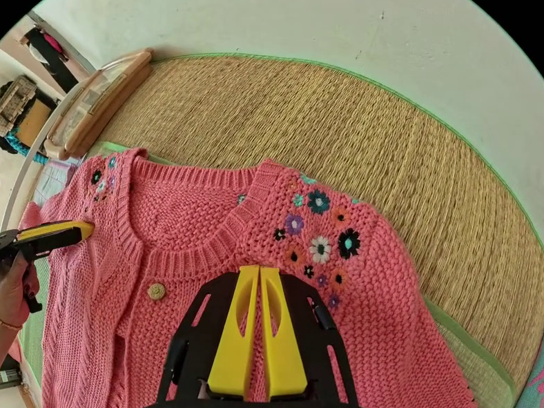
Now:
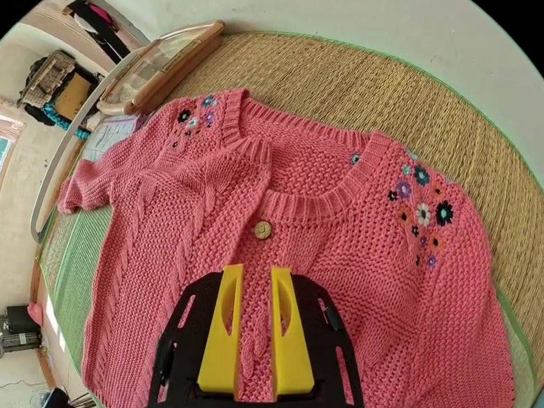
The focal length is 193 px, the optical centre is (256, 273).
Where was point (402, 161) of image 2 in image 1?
[294, 191]
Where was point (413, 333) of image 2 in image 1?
hidden
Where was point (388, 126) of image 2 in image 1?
[291, 147]
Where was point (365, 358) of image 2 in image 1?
hidden
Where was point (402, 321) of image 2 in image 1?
hidden
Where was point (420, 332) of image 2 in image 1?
hidden
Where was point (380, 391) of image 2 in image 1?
out of view
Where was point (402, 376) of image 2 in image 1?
out of view
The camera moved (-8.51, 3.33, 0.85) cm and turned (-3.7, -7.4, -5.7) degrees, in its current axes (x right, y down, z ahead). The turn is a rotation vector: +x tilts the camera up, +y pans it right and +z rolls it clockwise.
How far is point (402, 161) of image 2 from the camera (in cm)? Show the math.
Match in image 1: (294, 191)
Lens distortion: too large to triangulate
Estimated depth: about 14.3 cm
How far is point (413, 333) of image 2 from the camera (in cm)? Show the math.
Match in image 1: hidden, so can't triangulate
Estimated depth: about 14.1 cm
